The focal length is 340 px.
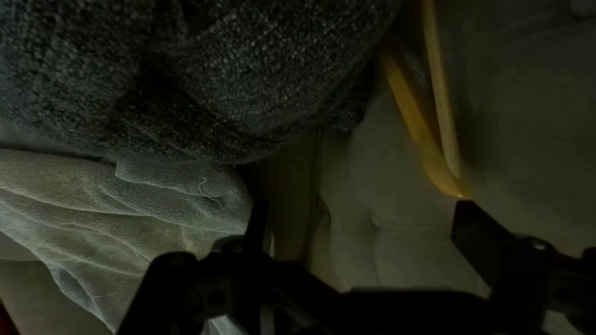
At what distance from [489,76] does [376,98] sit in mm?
125

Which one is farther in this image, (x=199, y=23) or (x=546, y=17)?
(x=546, y=17)

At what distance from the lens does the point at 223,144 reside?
0.788 ft

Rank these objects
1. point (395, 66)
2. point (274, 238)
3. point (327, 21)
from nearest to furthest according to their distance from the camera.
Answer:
point (327, 21) → point (395, 66) → point (274, 238)

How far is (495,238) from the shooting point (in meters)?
0.127

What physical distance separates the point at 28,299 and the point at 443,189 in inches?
29.13

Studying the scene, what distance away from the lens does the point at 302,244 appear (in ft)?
1.876

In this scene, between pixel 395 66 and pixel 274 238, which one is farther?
pixel 274 238

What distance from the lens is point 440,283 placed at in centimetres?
28.1

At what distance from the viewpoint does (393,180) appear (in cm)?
31.9

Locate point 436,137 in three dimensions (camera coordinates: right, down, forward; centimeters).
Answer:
(8.7, -2.0, 21.7)

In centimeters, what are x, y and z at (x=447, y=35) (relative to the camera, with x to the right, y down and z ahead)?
(9.7, -8.8, 22.5)

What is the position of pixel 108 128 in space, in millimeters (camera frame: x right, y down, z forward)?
(-109, -23, 195)

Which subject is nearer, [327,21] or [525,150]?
[327,21]

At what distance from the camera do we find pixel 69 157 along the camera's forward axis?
393mm

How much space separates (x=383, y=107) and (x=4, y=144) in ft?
1.380

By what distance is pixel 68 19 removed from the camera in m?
0.124

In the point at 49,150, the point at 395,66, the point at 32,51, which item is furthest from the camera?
the point at 49,150

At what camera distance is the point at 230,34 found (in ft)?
0.513

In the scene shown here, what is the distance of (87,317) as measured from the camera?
62.9 centimetres

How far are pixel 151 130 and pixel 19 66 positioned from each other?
0.220 ft

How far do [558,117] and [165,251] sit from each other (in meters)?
0.455

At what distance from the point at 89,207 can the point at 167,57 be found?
0.308 metres
